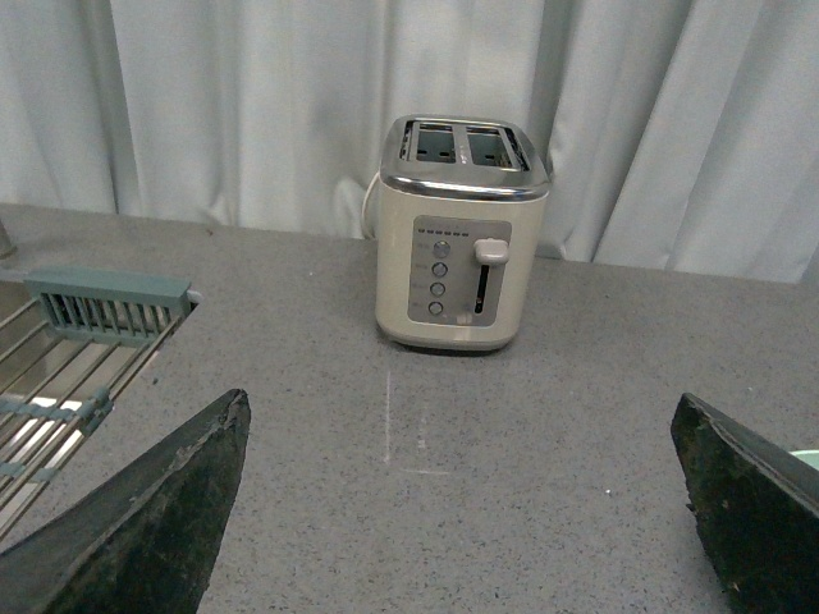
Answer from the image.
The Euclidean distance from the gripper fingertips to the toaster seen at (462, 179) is 353 mm.
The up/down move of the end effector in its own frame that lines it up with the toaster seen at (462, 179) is 49 mm down.
